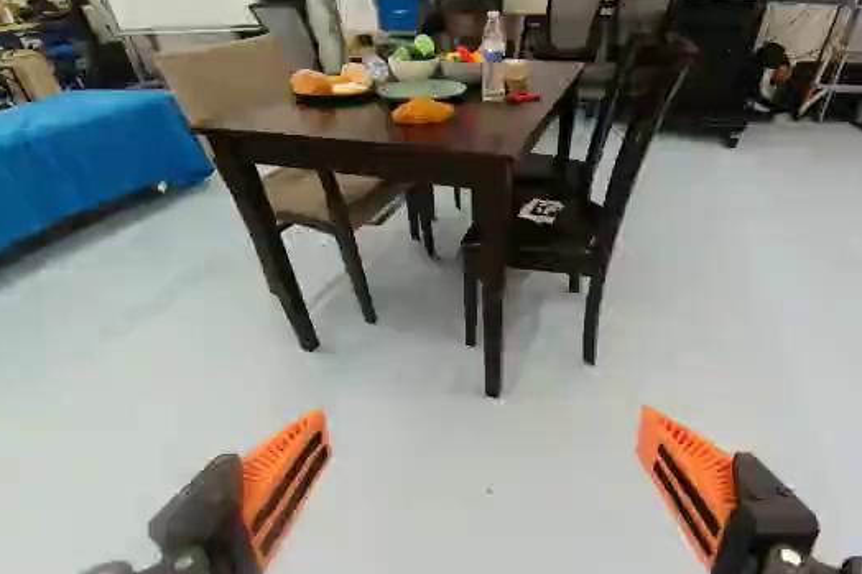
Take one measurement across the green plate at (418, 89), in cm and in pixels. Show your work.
Actual span ≈ 25.0 cm
Opposite edges: (377, 91), (466, 88)
Span in the image = √((466 − 377)² + (91 − 88)²) = 89 px
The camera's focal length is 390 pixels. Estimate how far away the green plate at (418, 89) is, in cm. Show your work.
Distance from the camera = focal length × actual span / span in the image = 390 × 25.0 / 89 = 109.6 cm
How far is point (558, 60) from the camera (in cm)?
329.7
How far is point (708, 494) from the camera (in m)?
0.126
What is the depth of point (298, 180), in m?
1.399
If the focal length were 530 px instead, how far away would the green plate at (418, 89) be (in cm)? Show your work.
Distance from the camera = focal length × actual span / span in the image = 530 × 25.0 / 89 = 148.9 cm
